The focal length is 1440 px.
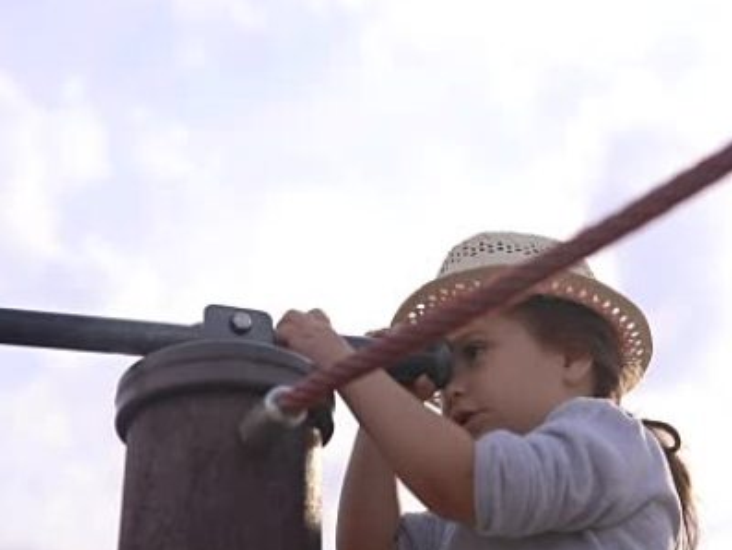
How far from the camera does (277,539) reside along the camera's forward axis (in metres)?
1.52

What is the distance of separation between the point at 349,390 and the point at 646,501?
1.71ft

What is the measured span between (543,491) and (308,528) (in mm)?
436

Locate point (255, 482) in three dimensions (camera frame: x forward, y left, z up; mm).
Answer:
(1533, 118, -221)

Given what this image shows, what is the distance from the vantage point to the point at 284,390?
151 cm

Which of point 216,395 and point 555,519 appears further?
point 555,519

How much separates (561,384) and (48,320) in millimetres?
989

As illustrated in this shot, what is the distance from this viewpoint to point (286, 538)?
1.53 metres

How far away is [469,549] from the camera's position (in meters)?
2.11

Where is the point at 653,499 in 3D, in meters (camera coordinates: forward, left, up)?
(2.09, -0.42, -0.33)

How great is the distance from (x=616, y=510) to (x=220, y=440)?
711 mm

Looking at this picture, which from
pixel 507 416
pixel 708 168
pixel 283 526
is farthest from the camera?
pixel 507 416

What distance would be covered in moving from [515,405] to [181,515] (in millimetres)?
909

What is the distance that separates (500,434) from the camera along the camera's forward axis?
1.92 metres

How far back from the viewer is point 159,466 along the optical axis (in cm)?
154

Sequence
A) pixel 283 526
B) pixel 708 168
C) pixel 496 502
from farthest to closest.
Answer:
pixel 496 502, pixel 283 526, pixel 708 168

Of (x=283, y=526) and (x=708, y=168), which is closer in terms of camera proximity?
(x=708, y=168)

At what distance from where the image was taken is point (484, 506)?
185cm

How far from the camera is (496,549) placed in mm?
2058

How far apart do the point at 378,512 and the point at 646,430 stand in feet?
1.47

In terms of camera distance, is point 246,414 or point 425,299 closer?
point 246,414

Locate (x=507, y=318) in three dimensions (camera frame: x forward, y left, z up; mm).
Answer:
(2379, -236, -72)

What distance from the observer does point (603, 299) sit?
248 centimetres
